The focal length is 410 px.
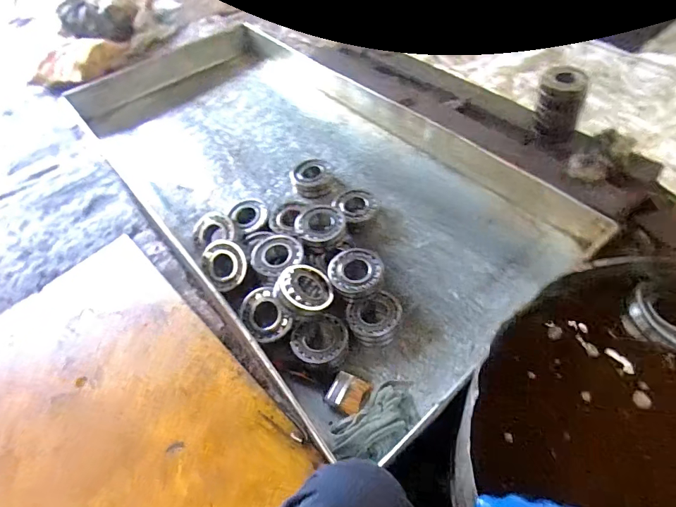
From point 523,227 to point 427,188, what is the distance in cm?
26.3

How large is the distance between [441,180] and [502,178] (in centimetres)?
16.4

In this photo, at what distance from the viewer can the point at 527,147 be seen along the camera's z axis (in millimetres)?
1229

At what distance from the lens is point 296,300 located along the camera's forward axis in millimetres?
803

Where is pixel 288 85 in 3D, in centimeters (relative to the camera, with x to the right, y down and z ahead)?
(-16.4, -56.4, 140.5)

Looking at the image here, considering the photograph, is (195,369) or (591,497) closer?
(591,497)

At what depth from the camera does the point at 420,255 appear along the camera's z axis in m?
0.97

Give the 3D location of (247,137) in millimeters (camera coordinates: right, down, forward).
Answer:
(-284, -365, 1313)

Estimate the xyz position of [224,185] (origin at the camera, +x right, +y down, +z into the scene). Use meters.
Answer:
(-0.317, -0.189, 1.170)

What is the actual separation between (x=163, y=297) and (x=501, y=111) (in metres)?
1.15

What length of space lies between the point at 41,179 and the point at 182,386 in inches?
39.57

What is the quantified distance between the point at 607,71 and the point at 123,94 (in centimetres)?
176.1

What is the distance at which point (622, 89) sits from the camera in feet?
4.88

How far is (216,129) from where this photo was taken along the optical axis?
1.35m

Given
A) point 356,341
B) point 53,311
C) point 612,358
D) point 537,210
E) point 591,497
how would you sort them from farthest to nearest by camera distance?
point 53,311 > point 537,210 > point 356,341 > point 612,358 > point 591,497

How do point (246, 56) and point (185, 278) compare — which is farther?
point (246, 56)

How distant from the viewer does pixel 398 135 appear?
1.21 m

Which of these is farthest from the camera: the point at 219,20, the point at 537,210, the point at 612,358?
the point at 219,20

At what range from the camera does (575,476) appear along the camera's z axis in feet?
1.66

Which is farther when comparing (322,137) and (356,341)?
(322,137)

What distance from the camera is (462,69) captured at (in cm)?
161.7

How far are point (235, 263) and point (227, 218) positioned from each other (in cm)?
13.8

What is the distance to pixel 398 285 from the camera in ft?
3.07
